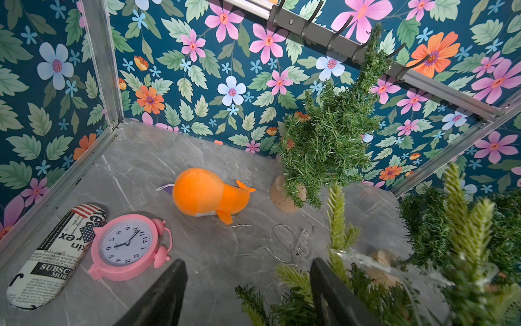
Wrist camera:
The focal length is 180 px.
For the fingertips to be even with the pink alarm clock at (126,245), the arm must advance 176 mm.
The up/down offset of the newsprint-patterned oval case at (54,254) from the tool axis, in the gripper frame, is 168 mm down.
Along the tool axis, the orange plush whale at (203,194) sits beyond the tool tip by 270 mm.
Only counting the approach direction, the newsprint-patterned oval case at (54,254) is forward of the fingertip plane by 140 mm.
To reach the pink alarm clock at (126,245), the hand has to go left.
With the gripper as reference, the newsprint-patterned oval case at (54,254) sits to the left.
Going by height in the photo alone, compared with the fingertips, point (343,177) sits higher.
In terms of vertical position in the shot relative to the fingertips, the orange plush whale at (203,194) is further up.
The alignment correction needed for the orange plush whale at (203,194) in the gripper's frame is 108 mm to the left and 150 mm down.
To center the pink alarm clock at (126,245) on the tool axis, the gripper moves 231 mm to the left and 190 mm down.
